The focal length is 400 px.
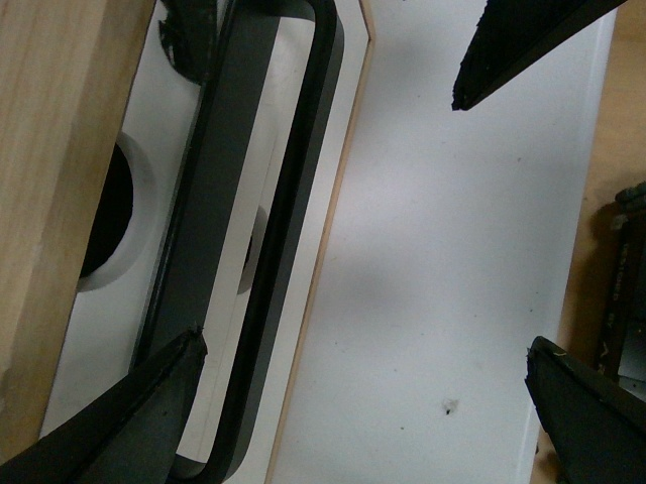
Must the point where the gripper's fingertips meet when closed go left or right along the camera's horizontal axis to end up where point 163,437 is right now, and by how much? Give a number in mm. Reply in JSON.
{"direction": "left", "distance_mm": 42}

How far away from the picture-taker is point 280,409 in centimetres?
27.2

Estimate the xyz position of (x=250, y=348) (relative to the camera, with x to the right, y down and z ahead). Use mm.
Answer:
(-22, 30, 121)

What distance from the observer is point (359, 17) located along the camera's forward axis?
26.8 centimetres

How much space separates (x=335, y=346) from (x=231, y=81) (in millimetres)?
195

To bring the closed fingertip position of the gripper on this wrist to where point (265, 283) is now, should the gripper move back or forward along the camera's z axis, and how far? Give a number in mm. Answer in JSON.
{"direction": "forward", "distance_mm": 21}

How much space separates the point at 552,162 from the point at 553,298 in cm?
8.6

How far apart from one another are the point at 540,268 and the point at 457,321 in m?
0.060

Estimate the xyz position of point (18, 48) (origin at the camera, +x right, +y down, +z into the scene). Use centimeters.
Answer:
(-6.6, -4.3, 8.7)

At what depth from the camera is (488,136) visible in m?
0.267

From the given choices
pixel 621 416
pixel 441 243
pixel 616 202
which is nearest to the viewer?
pixel 621 416

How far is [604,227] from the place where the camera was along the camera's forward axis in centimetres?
89.6

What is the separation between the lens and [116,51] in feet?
0.303

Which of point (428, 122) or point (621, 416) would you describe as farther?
point (428, 122)

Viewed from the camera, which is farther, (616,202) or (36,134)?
(616,202)

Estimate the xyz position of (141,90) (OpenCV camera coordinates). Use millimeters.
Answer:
(-47, -41, 104)

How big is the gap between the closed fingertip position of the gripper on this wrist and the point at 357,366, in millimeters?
181

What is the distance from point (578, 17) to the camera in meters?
0.084

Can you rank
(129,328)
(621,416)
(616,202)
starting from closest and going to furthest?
(621,416)
(129,328)
(616,202)

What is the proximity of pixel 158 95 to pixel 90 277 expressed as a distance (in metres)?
0.052

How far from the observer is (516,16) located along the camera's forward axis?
97 mm

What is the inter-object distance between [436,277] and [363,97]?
14.0 centimetres

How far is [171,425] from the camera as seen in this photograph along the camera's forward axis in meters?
0.086

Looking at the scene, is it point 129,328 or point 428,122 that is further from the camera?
point 428,122

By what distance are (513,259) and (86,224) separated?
0.239 m

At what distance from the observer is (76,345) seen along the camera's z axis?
100 millimetres

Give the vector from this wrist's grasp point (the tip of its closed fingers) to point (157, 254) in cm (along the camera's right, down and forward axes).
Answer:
(-5.9, -1.9, 2.1)
